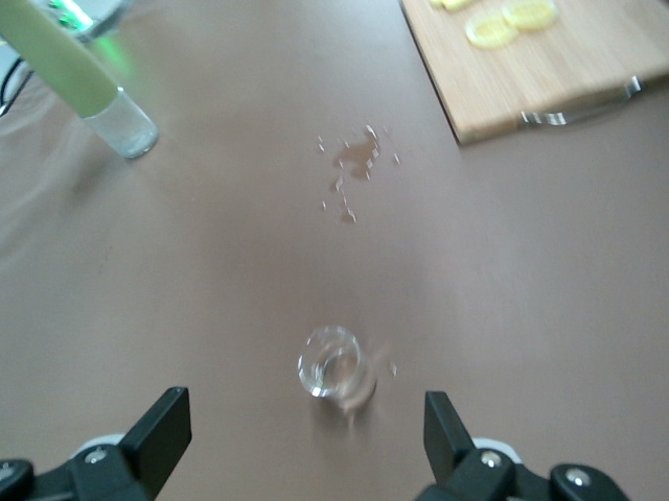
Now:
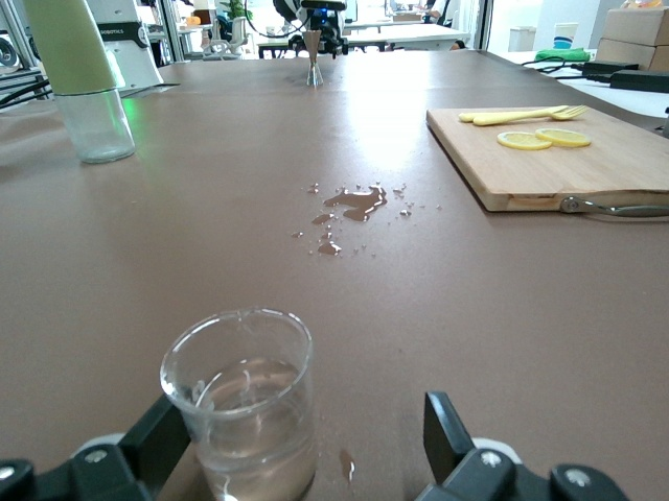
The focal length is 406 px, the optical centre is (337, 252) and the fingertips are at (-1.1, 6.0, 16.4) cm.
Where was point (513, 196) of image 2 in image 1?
[477, 129]
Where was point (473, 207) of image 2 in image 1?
[448, 139]
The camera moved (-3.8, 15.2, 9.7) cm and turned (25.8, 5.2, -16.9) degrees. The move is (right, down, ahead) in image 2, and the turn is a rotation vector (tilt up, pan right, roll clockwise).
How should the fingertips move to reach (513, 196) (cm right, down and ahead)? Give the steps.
Same point in image 1: (477, 129)
Lens distortion: small
Corrected for the turn = (477, 129) rotated by (-25.8, -5.2, 16.9) degrees = (437, 353)
Disparity in y = 353 - 196 = 157 px
Pixels from centre = 353 - 252 = 101 px
Depth = (focal length * move down - pixels from centre * move ahead) / disparity = (406 * 15.2 - 101 * 9.7) / 157 = (6171.2 - 979.7) / 157 = 5191.5 / 157 = 33.1 cm
Right of the camera: about 14.5 cm
Down from the camera: about -4.6 cm
From the fingertips = (right, down, depth) - fingertips = (14.5, -4.6, 33.1) - (-1.1, 6.0, 16.4) = (15.6, -10.6, 16.7) cm
Between the fingers? no
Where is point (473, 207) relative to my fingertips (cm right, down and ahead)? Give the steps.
Same point in image 1: (448, 139)
Lens distortion: small
Corrected for the turn = (448, 139) rotated by (-25.8, -5.2, 16.9) degrees = (409, 354)
Disparity in y = 354 - 207 = 147 px
Pixels from centre = 354 - 252 = 102 px
Depth = (focal length * move down - pixels from centre * move ahead) / disparity = (406 * 15.2 - 102 * 9.7) / 147 = (6171.2 - 989.4) / 147 = 5181.8 / 147 = 35.3 cm
Right of the camera = (x - centre x) * depth / focal length = (473 - 337) * 35.3 / 406 = 11.8 cm
Down from the camera = (y - centre y) * depth / focal length = (207 - 252) * 35.3 / 406 = -3.9 cm
From the fingertips = (right, down, depth) - fingertips = (11.8, -3.9, 35.3) - (-1.1, 6.0, 16.4) = (12.9, -9.9, 18.9) cm
Between the fingers? no
